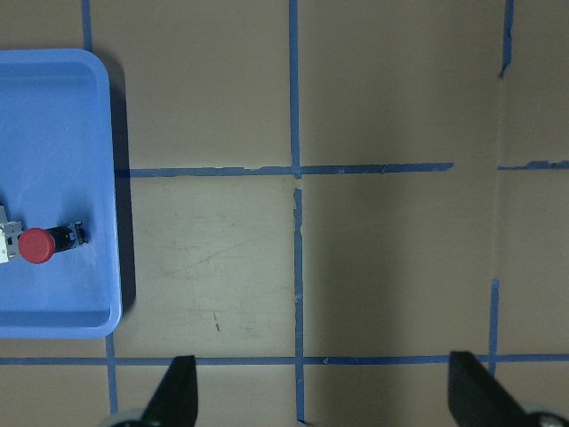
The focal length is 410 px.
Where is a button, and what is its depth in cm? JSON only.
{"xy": [49, 242], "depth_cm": 43.4}
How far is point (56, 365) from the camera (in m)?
0.528
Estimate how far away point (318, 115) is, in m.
0.483
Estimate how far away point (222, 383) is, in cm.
52.5
